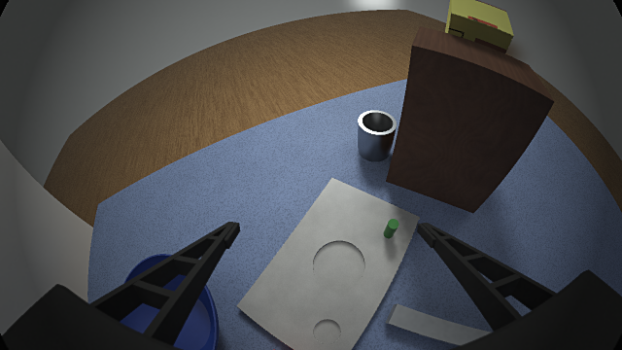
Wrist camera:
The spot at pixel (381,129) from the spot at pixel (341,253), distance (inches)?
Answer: 7 in.
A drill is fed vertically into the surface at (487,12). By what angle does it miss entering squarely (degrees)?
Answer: 23 degrees.
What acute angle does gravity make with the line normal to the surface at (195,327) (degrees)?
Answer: 0 degrees.
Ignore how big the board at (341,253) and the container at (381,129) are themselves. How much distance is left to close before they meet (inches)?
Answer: 2 in.
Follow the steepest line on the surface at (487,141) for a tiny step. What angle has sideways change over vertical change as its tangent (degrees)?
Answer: 0 degrees.
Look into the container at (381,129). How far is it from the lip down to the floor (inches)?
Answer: 2 in.
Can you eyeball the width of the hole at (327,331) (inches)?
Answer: 1 in.
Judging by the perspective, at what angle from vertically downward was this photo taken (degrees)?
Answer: 38 degrees.
